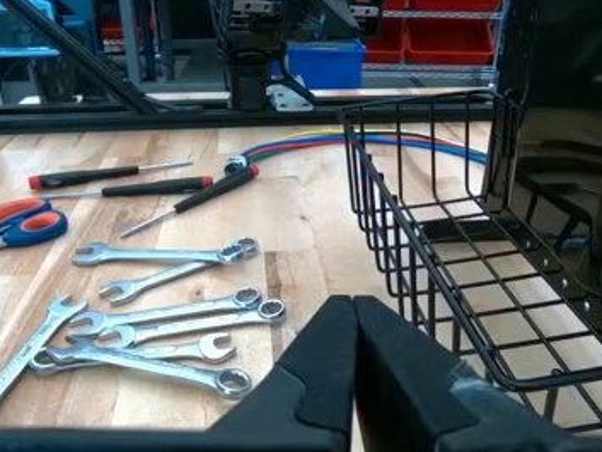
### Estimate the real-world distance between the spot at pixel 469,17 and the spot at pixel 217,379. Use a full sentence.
The Euclidean distance from the spot at pixel 469,17 to the spot at pixel 217,379 measures 365.1 centimetres.

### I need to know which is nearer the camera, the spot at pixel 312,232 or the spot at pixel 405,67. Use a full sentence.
Of the two, the spot at pixel 312,232 and the spot at pixel 405,67, the one nearest the camera is the spot at pixel 312,232.

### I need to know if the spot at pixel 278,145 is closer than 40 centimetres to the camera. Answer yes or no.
No

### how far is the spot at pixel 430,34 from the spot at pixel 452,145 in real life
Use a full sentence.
A string stretched from the spot at pixel 452,145 to the spot at pixel 430,34 would measure 317.5 centimetres.

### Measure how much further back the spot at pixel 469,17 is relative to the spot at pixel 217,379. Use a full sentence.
From the camera, the spot at pixel 469,17 is more distant than the spot at pixel 217,379 by 316.9 centimetres.

